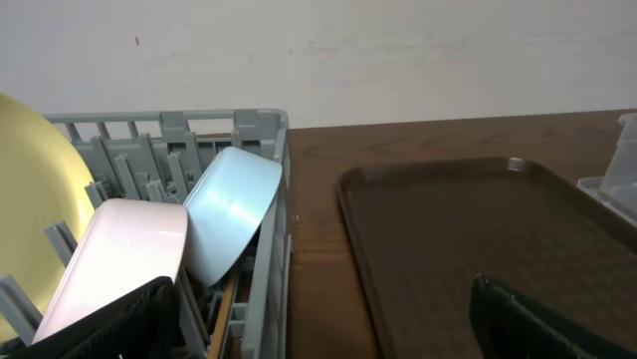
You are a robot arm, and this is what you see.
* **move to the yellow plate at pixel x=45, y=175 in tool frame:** 24.5 centimeters left, 5.0 centimeters down and 18.7 centimeters forward.
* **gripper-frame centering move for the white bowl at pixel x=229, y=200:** 6.4 centimeters left and 4.2 centimeters down.
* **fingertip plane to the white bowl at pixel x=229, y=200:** 12.8 centimeters.
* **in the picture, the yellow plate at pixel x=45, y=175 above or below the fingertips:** Above.
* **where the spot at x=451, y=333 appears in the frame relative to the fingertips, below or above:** Below.
